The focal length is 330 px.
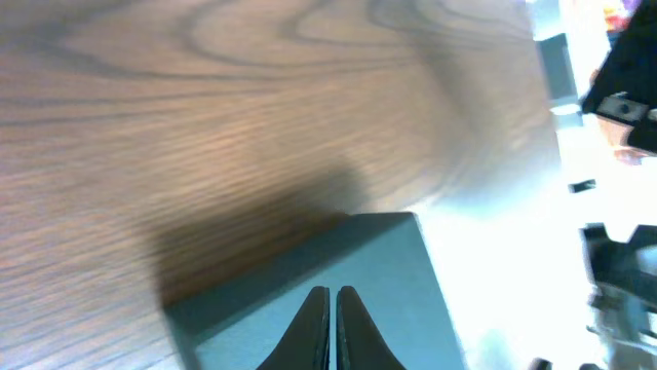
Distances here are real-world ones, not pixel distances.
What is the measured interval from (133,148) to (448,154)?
0.397m

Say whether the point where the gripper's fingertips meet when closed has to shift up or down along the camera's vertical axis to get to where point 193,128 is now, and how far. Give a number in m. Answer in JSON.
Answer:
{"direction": "up", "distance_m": 0.079}

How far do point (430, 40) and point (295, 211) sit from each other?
339mm

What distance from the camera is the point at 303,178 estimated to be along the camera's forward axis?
0.329m

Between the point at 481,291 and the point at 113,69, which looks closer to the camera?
the point at 113,69

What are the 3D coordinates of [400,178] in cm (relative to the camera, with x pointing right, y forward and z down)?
(8.7, 41.6, -0.9)

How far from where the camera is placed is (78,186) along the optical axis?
0.721 feet

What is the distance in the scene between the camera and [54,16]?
220 mm

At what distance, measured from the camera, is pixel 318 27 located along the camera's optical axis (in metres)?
0.358

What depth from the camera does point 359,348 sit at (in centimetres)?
6.0

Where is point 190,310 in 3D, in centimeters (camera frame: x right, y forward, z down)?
(-9.5, 22.3, 8.4)

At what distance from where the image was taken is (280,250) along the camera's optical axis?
12.07 inches

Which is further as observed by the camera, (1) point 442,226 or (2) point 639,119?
(1) point 442,226

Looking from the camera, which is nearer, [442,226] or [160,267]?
[160,267]

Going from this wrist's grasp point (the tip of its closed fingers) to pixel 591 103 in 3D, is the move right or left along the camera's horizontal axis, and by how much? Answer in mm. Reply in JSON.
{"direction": "right", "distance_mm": 145}

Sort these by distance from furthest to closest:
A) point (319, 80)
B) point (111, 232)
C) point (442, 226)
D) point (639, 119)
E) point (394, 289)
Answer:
point (442, 226)
point (319, 80)
point (394, 289)
point (111, 232)
point (639, 119)

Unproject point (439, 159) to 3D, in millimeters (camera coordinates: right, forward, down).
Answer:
(154, 470, -36)

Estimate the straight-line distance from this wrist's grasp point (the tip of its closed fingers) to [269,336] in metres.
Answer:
0.126

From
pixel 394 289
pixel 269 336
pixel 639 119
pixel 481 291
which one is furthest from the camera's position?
pixel 481 291

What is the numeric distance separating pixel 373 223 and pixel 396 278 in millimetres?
53

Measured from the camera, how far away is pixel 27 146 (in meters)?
0.206

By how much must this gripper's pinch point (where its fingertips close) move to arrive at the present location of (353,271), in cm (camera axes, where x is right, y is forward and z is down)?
(1.7, 14.7, 2.9)

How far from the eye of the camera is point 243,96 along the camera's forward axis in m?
0.298

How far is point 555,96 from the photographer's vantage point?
779 millimetres

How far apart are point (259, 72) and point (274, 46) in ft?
0.112

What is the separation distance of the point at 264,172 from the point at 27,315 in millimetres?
185

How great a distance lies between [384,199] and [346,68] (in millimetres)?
157
